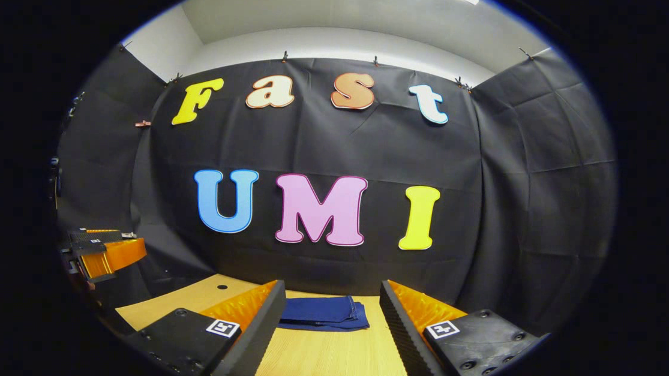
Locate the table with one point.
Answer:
(330, 366)

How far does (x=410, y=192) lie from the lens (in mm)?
745

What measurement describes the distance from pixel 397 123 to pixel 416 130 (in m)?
0.097

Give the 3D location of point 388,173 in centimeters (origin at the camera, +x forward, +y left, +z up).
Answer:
(75.6, -21.9, 7.0)

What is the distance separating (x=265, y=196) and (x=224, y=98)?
2.120 feet

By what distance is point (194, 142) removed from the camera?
0.721 meters

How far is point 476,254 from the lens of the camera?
71.9 centimetres

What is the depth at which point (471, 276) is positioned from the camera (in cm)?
69.3

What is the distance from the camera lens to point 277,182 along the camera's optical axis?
749mm

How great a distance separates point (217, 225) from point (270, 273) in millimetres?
328

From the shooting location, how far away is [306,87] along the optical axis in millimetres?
795

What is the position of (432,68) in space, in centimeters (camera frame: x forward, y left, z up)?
(89.4, -63.9, 89.0)

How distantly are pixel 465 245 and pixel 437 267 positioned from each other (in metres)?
0.190

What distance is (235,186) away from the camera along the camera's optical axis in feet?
2.432

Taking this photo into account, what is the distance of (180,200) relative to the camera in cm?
66.8
